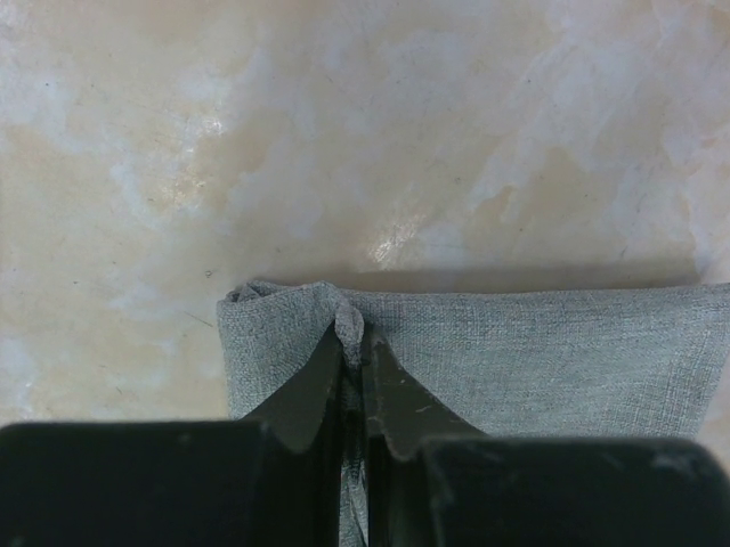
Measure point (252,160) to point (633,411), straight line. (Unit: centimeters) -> 16.4 cm
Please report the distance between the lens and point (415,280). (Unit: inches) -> 6.3 in
